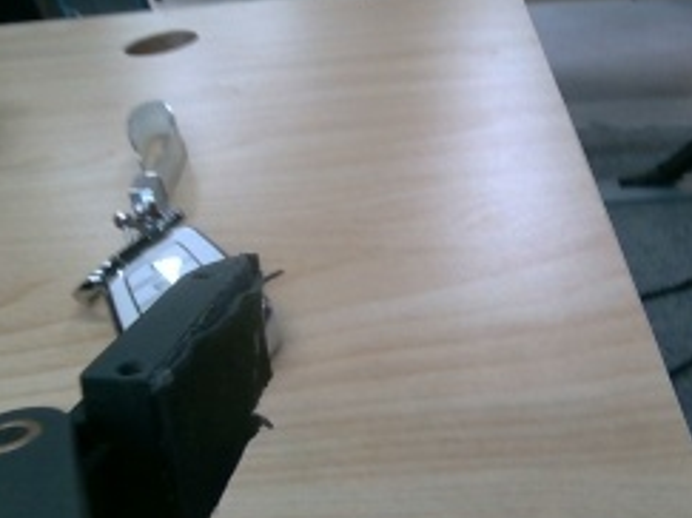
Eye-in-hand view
Input: Checking: how far is the fob at (163, 260) from my camera right now?
Output: ~20.6 cm.
Input: Which of the two, the point at (519, 320) or the point at (337, 123), is further from the camera?
Output: The point at (337, 123).
Input: Say the depth of the point at (115, 243).
Output: ~24.7 cm.
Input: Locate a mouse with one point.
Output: No mouse visible.
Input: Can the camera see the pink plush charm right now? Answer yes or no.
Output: No.
